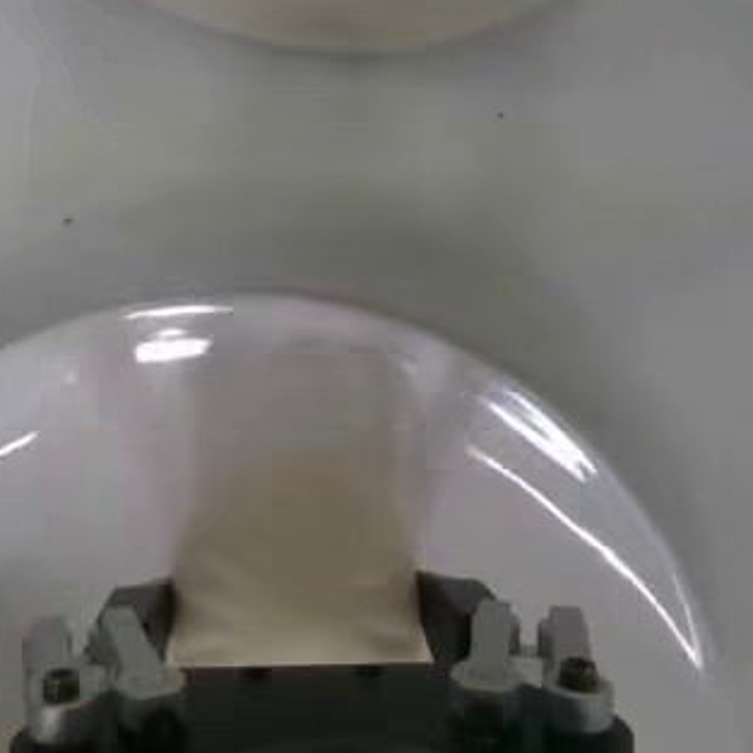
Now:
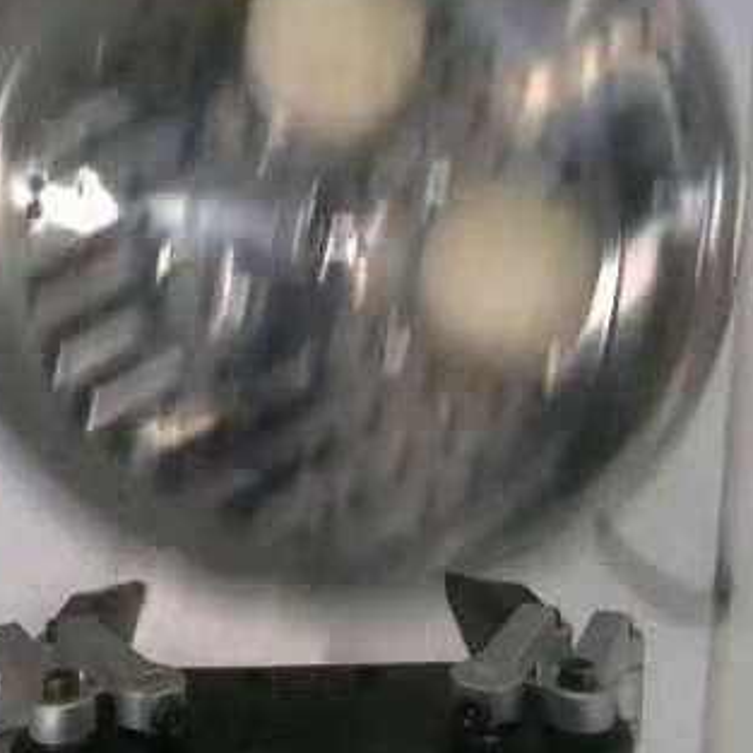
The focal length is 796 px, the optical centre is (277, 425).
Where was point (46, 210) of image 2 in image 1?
out of view
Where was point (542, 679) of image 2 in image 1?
on the gripper
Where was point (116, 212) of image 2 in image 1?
out of view
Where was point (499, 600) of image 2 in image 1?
on the gripper
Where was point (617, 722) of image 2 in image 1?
on the gripper
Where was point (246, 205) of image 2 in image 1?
out of view
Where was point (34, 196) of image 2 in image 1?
out of view
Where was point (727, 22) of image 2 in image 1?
out of view
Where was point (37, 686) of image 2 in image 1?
on the gripper
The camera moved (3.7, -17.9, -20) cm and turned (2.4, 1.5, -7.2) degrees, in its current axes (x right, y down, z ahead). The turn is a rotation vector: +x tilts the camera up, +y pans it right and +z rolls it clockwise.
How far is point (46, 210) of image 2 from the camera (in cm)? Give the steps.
Same point in image 1: out of view, so can't triangulate
Depth by eye ~ 33.4 cm
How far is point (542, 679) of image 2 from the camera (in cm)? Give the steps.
Same point in image 1: it moves with the camera, so can't triangulate
Depth by eye ~ 15.8 cm
